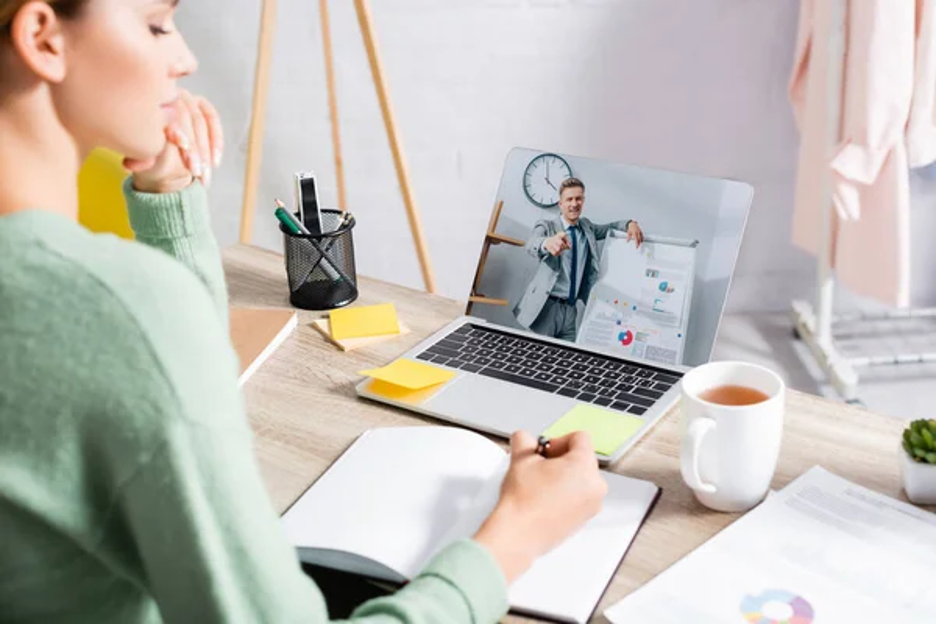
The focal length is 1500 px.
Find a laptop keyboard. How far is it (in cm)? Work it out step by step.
Position in the image: (551, 368)
Endpoints: (429, 347), (670, 387)
Size in the image = √((670 − 429)² + (387 − 347)²) = 244 px
True size ≈ 23.0 cm
Depth = focal length × true size / size in the image = 1500 × 23.0 / 244 = 141.4 cm
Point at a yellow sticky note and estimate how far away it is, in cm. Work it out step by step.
Position in the image: (596, 426)
Endpoints: (553, 423), (637, 429)
Size in the image = √((637 − 553)² + (429 − 423)²) = 84 px
True size ≈ 7.4 cm
Depth = focal length × true size / size in the image = 1500 × 7.4 / 84 = 132.1 cm
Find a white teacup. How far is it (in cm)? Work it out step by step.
Position in the image: (730, 432)
Endpoints: (727, 510), (735, 362)
Size in the image = √((735 − 727)² + (510 − 362)²) = 148 px
True size ≈ 11.7 cm
Depth = focal length × true size / size in the image = 1500 × 11.7 / 148 = 118.6 cm
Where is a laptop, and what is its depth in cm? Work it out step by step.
Position in the image: (584, 297)
Endpoints: (428, 415), (737, 181)
Size in the image = √((737 − 428)² + (415 − 181)²) = 388 px
True size ≈ 37.1 cm
Depth = focal length × true size / size in the image = 1500 × 37.1 / 388 = 143.4 cm
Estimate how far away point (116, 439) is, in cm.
97.0
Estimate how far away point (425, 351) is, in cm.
146.2
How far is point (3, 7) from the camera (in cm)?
100.7
